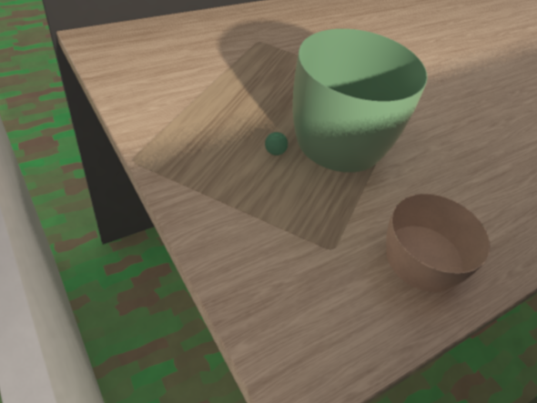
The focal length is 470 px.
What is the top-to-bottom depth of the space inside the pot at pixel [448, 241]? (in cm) 6.2 cm.
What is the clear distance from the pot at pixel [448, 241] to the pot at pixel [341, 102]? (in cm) 10.1 cm.
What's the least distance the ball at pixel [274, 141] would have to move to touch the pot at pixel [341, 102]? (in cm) 1.9 cm.
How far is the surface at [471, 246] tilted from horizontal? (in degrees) 78 deg.
